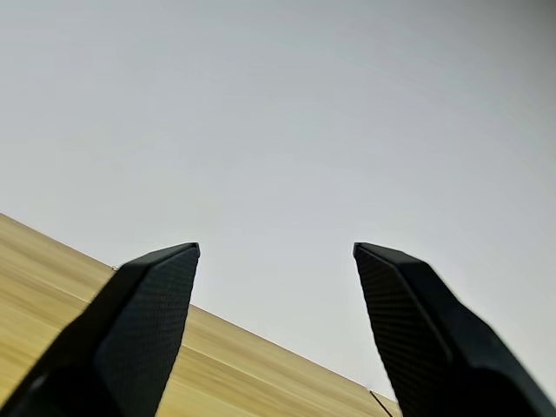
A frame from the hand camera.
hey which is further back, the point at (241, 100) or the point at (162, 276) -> The farther one is the point at (241, 100).
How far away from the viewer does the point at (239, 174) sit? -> Maybe 70.2 cm.
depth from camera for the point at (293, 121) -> Estimated at 69.3 cm.
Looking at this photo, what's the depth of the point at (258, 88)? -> Approximately 68.1 cm.
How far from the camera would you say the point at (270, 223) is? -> Maybe 71.8 cm.
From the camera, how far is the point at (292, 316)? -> It's roughly 74.4 cm from the lens.
